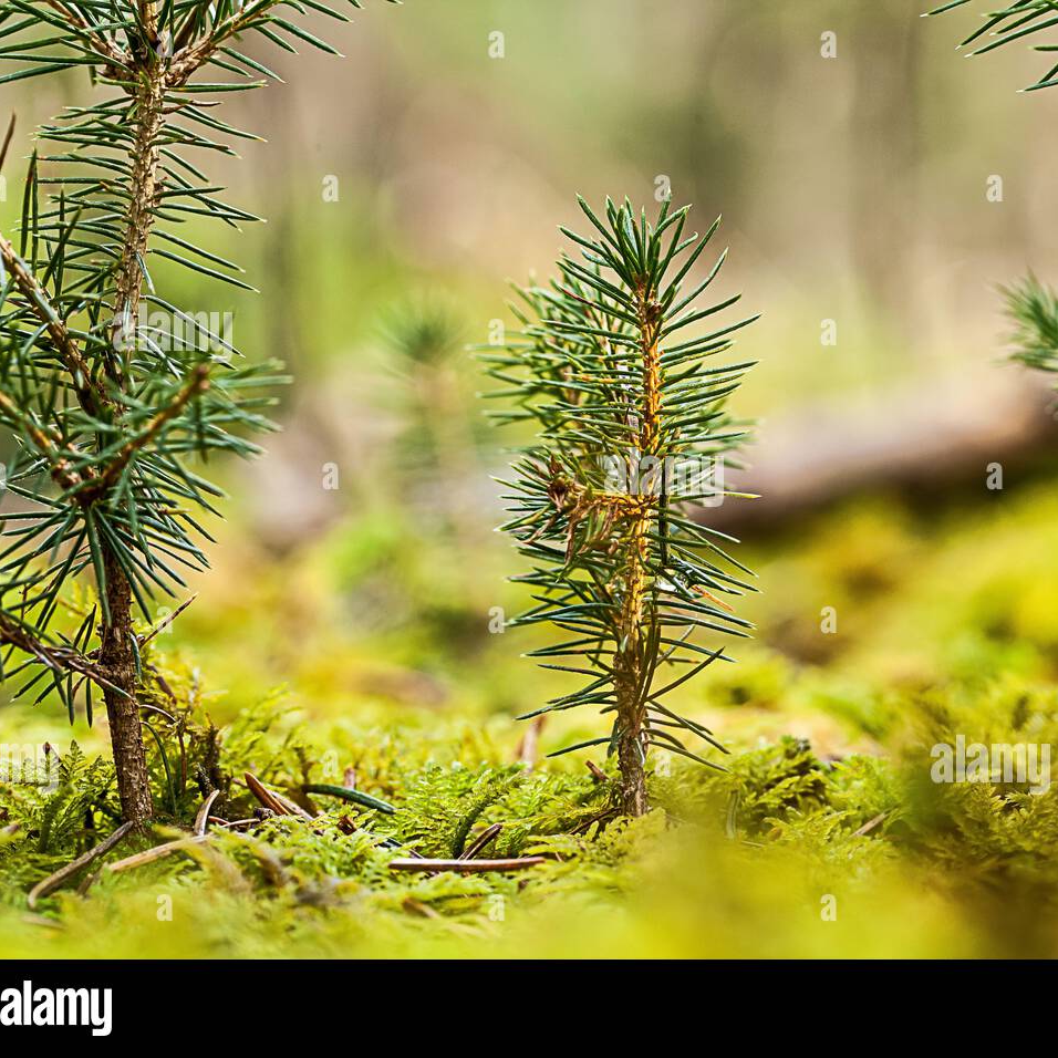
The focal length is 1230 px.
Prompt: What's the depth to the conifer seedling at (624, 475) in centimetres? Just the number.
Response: 19.0

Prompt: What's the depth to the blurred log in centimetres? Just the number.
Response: 55.1

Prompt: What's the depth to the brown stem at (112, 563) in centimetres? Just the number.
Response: 18.0

